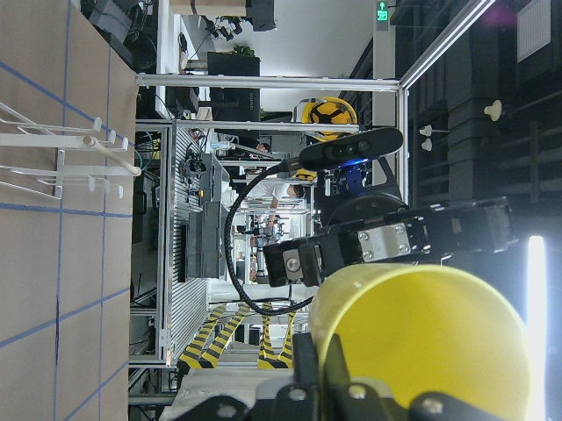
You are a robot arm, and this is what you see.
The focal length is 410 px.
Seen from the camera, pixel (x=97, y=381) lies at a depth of 111.4 centimetres.
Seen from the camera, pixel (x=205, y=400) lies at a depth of 11.0 centimetres.
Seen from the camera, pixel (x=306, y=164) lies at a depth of 33.8 centimetres.
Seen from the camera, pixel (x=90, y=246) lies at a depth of 104.6 centimetres.
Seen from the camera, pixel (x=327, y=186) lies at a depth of 33.2 centimetres.
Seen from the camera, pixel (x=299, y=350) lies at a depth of 14.3 centimetres.
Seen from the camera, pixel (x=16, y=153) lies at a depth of 73.6 centimetres.
